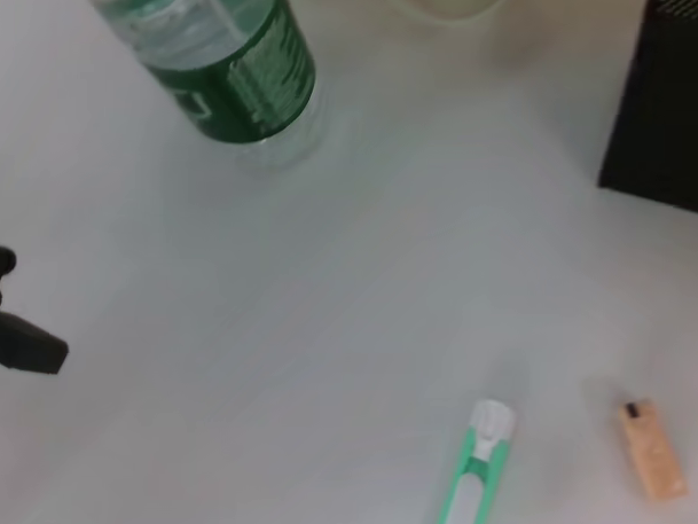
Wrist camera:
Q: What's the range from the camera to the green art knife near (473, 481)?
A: about 24.0 cm
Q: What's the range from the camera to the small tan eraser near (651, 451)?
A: about 22.5 cm
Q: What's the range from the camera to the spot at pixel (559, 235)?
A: about 27.6 cm
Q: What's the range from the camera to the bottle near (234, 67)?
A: about 24.3 cm
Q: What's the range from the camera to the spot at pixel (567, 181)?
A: about 28.3 cm
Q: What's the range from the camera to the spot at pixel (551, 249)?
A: about 27.4 cm
